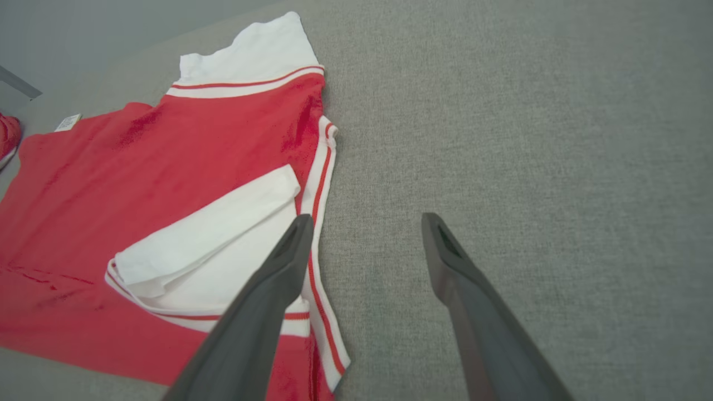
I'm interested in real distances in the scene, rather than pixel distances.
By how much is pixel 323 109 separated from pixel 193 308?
0.157 metres

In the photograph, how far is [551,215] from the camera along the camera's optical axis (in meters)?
0.137

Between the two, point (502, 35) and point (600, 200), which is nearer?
point (600, 200)

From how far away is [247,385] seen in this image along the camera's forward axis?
0.196 ft

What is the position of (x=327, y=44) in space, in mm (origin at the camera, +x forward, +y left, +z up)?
(242, 25, 136)

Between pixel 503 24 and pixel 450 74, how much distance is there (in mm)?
59

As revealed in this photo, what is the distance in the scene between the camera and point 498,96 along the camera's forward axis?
17.2cm

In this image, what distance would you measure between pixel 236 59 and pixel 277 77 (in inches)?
2.72

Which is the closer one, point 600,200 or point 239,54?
point 600,200

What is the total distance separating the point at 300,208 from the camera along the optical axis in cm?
17.4

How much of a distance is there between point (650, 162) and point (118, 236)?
0.352m

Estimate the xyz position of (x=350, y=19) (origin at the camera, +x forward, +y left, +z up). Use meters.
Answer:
(0.252, 0.005, 0.166)

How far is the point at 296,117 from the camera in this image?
7.68 inches

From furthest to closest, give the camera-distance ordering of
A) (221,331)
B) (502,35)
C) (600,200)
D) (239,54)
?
1. (239,54)
2. (502,35)
3. (600,200)
4. (221,331)

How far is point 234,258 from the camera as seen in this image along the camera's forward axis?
0.163m

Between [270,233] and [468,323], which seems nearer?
[468,323]

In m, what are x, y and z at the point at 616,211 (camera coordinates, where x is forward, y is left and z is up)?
(0.130, -0.127, -0.006)

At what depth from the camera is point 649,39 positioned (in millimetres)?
162

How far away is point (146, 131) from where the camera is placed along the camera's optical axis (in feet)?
0.825

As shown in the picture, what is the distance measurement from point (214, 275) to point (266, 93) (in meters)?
0.143

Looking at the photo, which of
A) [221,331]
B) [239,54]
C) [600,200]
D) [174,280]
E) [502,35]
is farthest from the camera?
[239,54]

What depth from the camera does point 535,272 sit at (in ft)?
0.426

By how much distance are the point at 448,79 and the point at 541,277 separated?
0.444 ft
